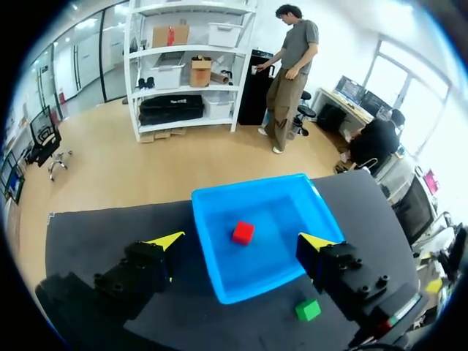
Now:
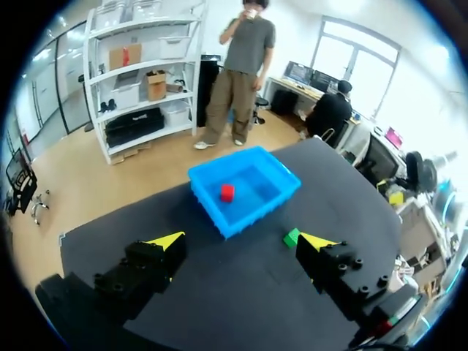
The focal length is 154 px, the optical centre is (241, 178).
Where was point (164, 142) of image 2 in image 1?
[199, 132]
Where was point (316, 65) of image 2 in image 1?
[368, 85]
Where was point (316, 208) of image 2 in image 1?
hidden
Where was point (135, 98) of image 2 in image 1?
[176, 80]
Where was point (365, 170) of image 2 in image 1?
[399, 212]
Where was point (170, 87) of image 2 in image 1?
[215, 76]
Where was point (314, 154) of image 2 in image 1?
[361, 192]
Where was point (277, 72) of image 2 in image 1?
[329, 84]
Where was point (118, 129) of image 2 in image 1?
[154, 108]
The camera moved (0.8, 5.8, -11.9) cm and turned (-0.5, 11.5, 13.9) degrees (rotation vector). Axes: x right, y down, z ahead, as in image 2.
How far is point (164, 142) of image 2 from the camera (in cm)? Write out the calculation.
Match in image 1: (199, 132)
Lens distortion: too large to triangulate
Estimated depth ≈ 159.0 cm
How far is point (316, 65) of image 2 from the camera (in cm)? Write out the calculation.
Match in image 1: (368, 85)
Lens distortion: too large to triangulate
Estimated depth ≈ 228.8 cm
